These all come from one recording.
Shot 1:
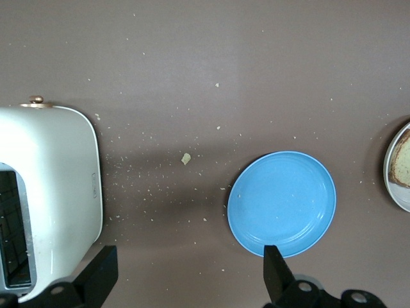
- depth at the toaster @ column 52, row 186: 10.1 inches
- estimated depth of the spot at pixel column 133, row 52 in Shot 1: 15.0 inches
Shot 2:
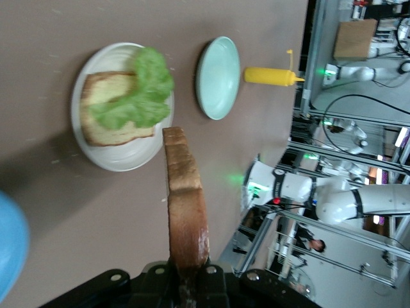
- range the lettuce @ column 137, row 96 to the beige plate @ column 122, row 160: 4.3 inches
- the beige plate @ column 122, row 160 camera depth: 16.3 inches
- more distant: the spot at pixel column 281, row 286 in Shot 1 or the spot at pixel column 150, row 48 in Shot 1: The spot at pixel column 150, row 48 in Shot 1
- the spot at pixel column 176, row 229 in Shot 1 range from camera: 17.4 inches
